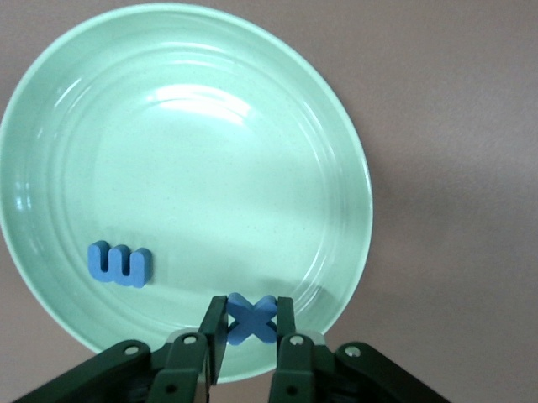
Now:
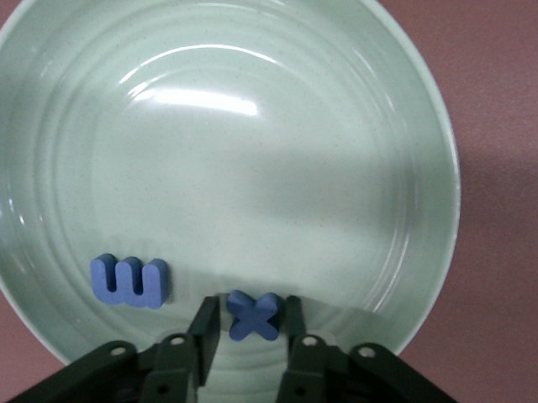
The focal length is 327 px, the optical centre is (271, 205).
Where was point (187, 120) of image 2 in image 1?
[175, 139]
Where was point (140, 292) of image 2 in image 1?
[127, 274]
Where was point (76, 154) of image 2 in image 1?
[82, 159]
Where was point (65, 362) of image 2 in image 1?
[63, 326]
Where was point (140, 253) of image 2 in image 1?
[129, 242]
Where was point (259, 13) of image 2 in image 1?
[235, 64]
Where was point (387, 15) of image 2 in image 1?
[324, 82]
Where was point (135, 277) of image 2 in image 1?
[124, 261]
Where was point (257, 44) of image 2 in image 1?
[233, 86]
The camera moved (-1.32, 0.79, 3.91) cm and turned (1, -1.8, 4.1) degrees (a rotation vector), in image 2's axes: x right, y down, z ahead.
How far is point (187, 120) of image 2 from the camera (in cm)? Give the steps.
In image 1: (175, 139)
Lens distortion: small
With the camera's turn undone = (175, 139) rotated by (-1, 1.8, -4.1) degrees = (182, 152)
Parallax in y = 152 − 120 = 32 px
Pixels from centre = 152 − 205 = -53 px
Depth = (focal length × move down − pixels from centre × move ahead) ÷ parallax = (327 × 0.79 − (-53) × 3.91) ÷ 32 = (258.33 − (-207.23)) ÷ 32 = 465.56 ÷ 32 = 14.5 cm
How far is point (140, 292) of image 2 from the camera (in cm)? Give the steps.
In image 1: (127, 274)
Lens distortion: small
With the camera's turn undone = (127, 274) rotated by (-1, 1.8, -4.1) degrees = (144, 289)
Parallax in x = 144 − 140 = 4 px, too small to triangulate
Estimated depth ≈ 16.0 cm
